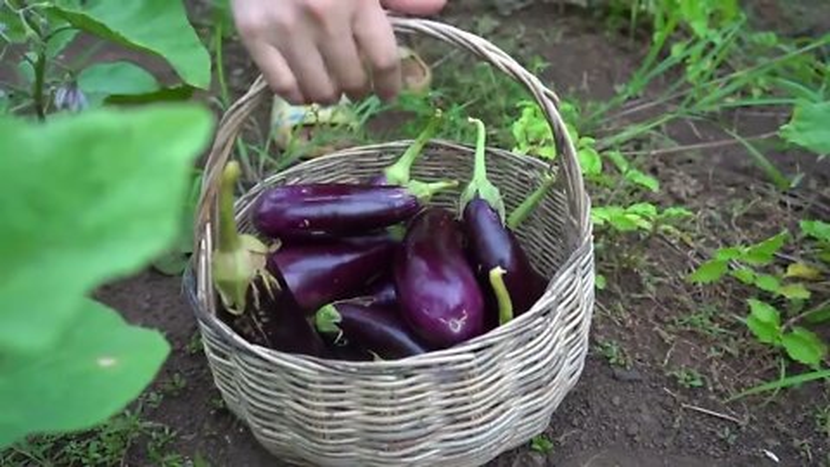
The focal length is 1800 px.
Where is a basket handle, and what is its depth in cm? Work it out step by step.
Pixel: (436, 33)
Opposite edges: (215, 137), (557, 102)
Span in the image = sqrt((557 - 215)**2 + (137 - 102)**2) = 344 px
True span ~ 26.2 cm
Distance = focal length * true span / span in the image = 1800 * 26.2 / 344 = 137.1 cm
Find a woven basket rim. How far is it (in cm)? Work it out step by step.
Pixel: (407, 360)
Opposite edges: (196, 315), (590, 246)
Span in the image = sqrt((590 - 196)**2 + (315 - 246)**2) = 400 px
True span ~ 29.8 cm
Distance = focal length * true span / span in the image = 1800 * 29.8 / 400 = 134.1 cm
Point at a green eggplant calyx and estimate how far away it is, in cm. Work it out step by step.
Pixel: (237, 255)
Opposite edges: (225, 166), (244, 310)
Span in the image = sqrt((244 - 225)**2 + (310 - 166)**2) = 145 px
True span ~ 11.1 cm
Distance = focal length * true span / span in the image = 1800 * 11.1 / 145 = 137.8 cm
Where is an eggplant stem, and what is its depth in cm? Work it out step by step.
Pixel: (481, 177)
Opposite edges: (474, 118), (502, 223)
Span in the image = sqrt((502 - 474)**2 + (223 - 118)**2) = 109 px
True span ~ 9.0 cm
Distance = focal length * true span / span in the image = 1800 * 9.0 / 109 = 148.6 cm
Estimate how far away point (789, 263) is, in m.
1.66
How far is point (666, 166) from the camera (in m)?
1.80
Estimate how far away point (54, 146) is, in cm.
81.8
